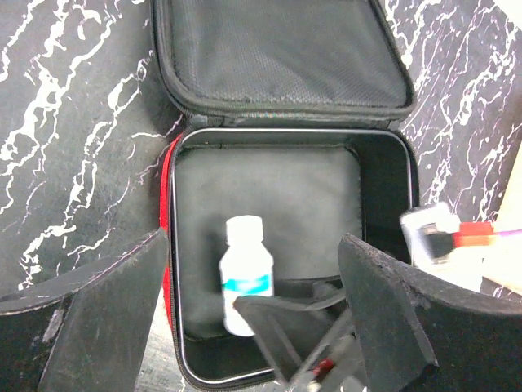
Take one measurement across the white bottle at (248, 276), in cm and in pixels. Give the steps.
Real span ~ 4.5 cm
Edges: (221, 276), (272, 276)
Span in pixels = 272 - 221 = 51 px
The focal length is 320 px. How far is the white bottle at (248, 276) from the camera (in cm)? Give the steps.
Distance = focal length * real span / span in pixels = 320 * 4.5 / 51 = 28.2 cm
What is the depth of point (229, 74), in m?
0.264
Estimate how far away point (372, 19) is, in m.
0.357
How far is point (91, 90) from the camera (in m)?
0.304
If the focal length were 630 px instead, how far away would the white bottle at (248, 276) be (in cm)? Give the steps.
Distance = focal length * real span / span in pixels = 630 * 4.5 / 51 = 55.6 cm
